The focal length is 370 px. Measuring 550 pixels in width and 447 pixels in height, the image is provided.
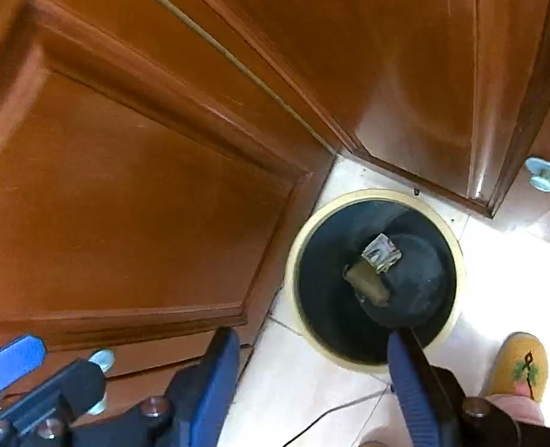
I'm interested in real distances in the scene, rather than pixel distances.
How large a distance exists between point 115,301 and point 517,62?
1.389ft

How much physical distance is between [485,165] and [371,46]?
0.187m

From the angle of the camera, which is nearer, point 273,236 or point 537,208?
point 537,208

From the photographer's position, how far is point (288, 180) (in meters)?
0.601

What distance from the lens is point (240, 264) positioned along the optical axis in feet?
1.912

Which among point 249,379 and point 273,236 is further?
point 249,379

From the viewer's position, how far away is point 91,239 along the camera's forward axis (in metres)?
0.332

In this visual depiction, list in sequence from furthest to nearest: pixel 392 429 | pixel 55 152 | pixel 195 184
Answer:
pixel 392 429, pixel 195 184, pixel 55 152

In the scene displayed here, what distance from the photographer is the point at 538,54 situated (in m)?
0.123

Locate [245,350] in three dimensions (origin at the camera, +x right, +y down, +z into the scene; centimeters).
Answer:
(-6.2, 25.1, 70.4)

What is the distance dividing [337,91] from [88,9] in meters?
0.244

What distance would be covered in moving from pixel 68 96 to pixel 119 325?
0.878 ft

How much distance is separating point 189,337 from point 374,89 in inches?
16.83

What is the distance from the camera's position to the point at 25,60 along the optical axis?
20.8 cm

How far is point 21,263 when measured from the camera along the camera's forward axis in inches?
10.62

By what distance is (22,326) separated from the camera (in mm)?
285

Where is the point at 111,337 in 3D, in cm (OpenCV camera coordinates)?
(-19.8, 13.2, 39.5)

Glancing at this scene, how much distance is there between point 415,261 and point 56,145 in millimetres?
585

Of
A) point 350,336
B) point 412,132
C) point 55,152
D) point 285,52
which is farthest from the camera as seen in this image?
point 350,336

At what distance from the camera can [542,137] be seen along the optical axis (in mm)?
187

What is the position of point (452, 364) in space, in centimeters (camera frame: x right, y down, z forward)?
(32.5, 26.1, 59.2)

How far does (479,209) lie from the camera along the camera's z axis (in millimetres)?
499
